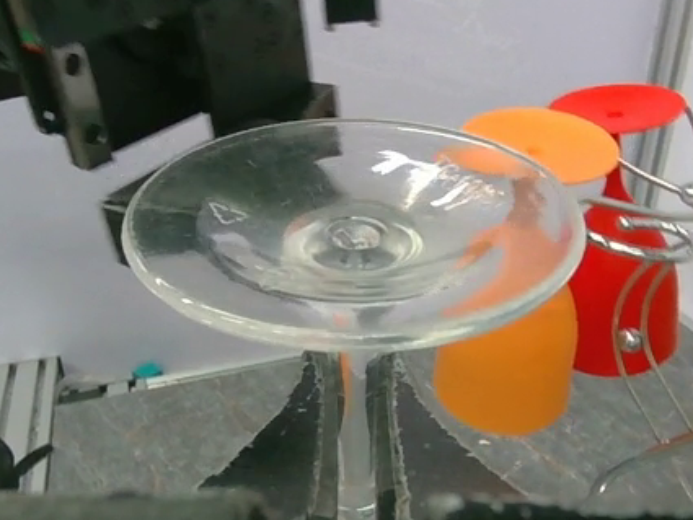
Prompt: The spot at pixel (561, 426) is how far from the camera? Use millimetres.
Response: 663

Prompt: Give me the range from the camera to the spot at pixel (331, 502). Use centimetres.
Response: 7.3

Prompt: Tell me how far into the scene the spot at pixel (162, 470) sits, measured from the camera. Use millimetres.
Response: 621

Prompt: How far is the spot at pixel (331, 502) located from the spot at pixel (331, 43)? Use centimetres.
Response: 68.8

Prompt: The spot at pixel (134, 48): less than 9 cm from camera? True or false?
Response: false

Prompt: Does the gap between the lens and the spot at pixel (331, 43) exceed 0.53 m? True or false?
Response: true

